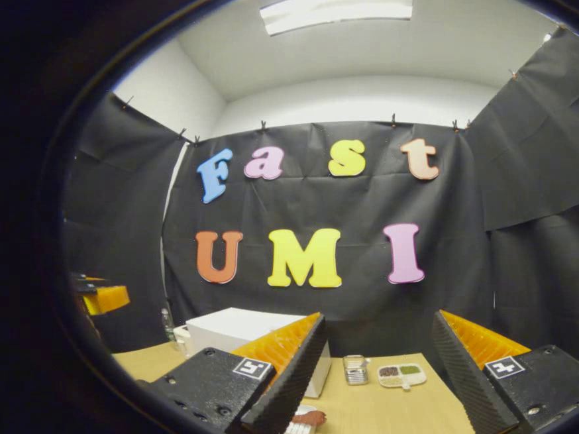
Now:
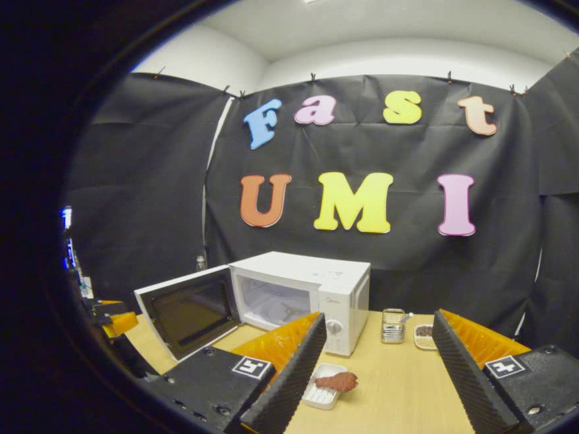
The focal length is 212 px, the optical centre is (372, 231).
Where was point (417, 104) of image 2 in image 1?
[361, 153]
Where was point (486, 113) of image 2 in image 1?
[428, 156]
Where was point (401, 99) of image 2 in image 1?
[346, 149]
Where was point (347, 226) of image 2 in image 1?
[300, 282]
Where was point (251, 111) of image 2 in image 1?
[204, 161]
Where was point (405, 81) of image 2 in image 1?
[350, 129]
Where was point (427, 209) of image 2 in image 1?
[376, 261]
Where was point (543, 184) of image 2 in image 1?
[488, 220]
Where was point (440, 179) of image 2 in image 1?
[385, 230]
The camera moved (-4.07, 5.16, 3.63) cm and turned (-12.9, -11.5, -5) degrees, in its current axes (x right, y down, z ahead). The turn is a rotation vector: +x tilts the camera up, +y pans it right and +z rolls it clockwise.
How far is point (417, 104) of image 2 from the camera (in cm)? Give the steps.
Match in image 1: (361, 153)
Lens distortion: too large to triangulate
Estimated depth ~ 88.1 cm
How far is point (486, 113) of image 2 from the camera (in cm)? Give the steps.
Match in image 1: (428, 156)
Lens distortion: too large to triangulate
Estimated depth ~ 79.2 cm
